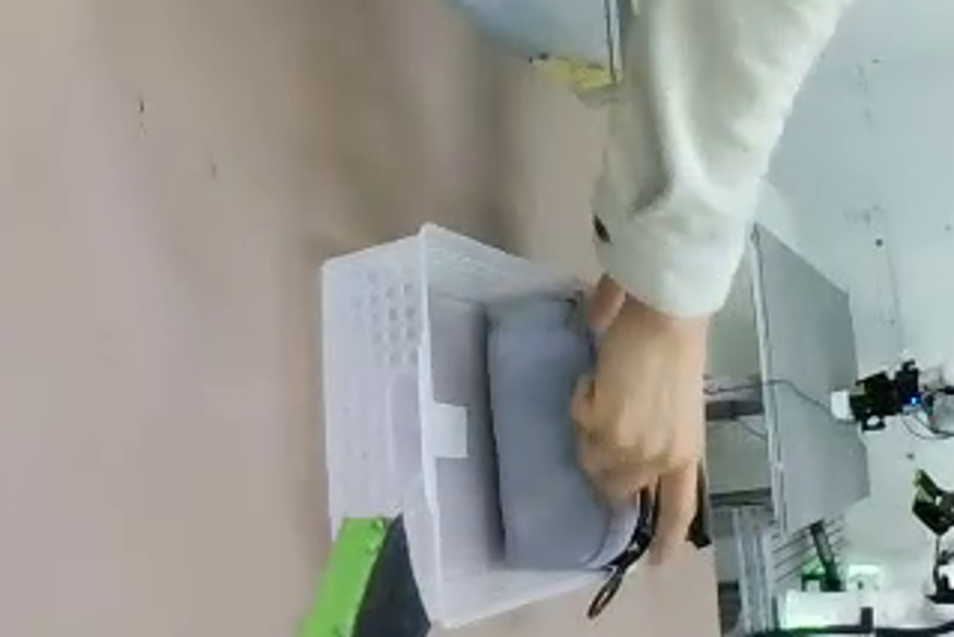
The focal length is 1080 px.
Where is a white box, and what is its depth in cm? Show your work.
Position in the image: (402, 303)
Edges: (442, 227), (470, 621)
Size in pixels = √((470 − 442)² + (621 − 227)²) = 395 px
Physical size ≈ 21.4 cm
Distance from the camera = focal length × physical size / size in pixels = 1080 × 21.4 / 395 = 58.5 cm
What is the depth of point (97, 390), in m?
0.42
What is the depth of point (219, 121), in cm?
53.3
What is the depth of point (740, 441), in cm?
221.9
